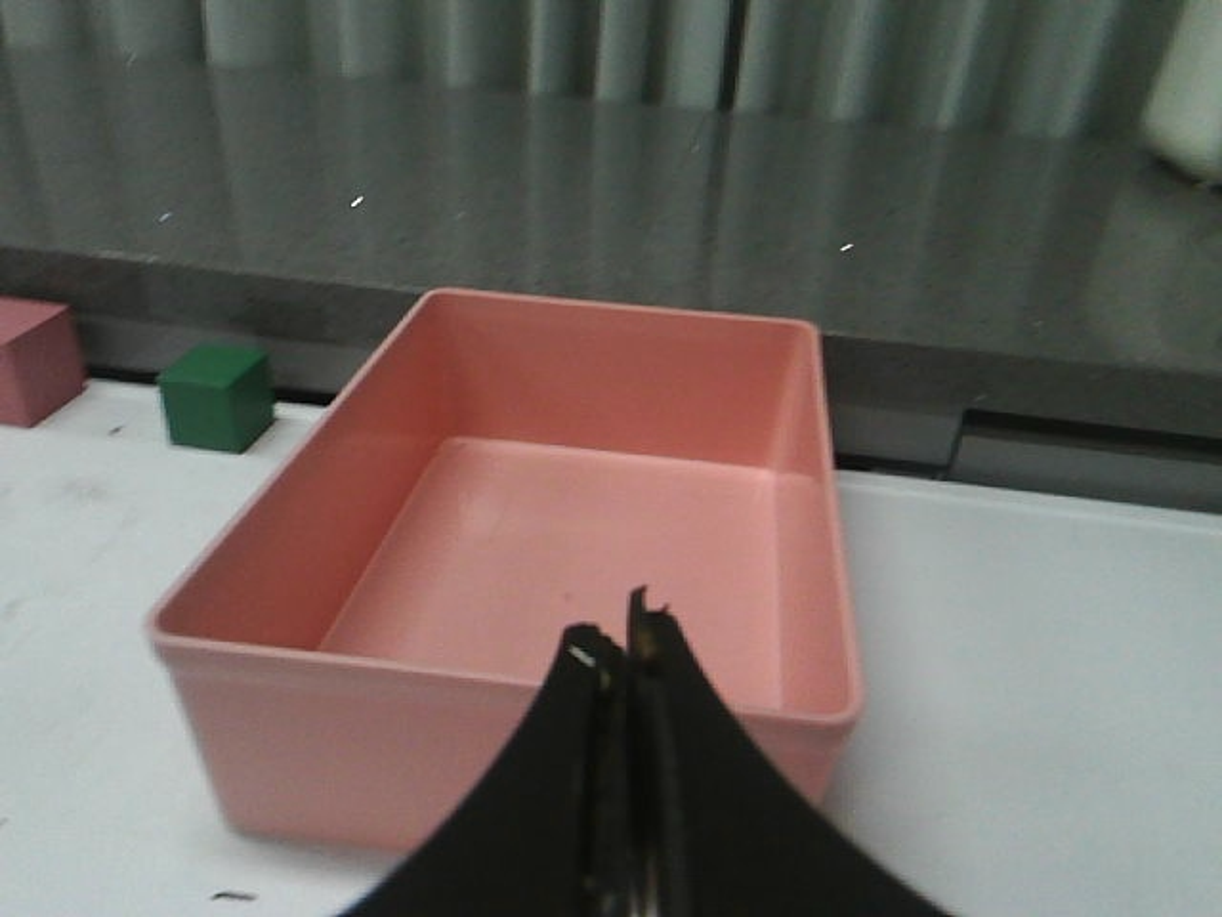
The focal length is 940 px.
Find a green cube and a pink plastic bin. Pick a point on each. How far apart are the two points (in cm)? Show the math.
Green cube: at (218, 400), depth ≈ 57.6 cm
Pink plastic bin: at (531, 457), depth ≈ 60.2 cm
Offset in the image plane ≈ 19.2 cm
Depth offset = 60.2 − 57.6 = 2.6 cm
Total distance = √(offset in the image plane² + depth offset²) = √(19.2² + 2.6²) = 19.4 cm
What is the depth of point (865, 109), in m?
1.09
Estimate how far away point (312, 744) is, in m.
0.33
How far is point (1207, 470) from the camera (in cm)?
57.7
